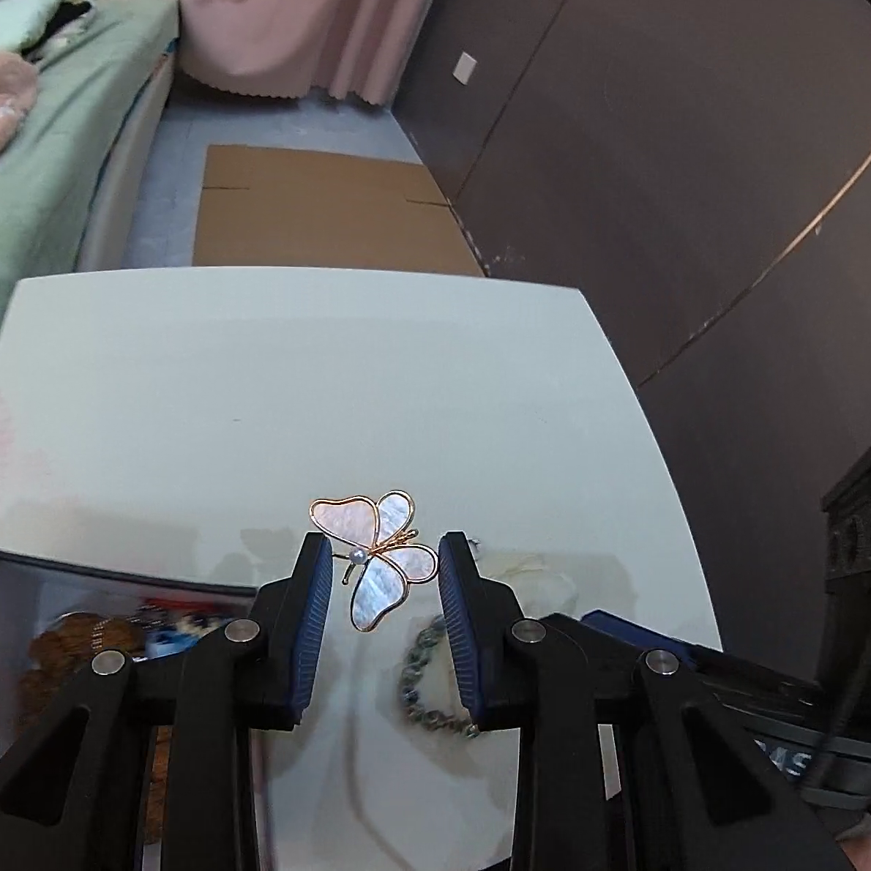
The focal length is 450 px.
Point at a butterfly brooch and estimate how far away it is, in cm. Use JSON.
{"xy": [377, 558], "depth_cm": 13.2}
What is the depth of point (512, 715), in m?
0.066
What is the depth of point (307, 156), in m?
1.100
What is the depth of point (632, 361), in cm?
66.7
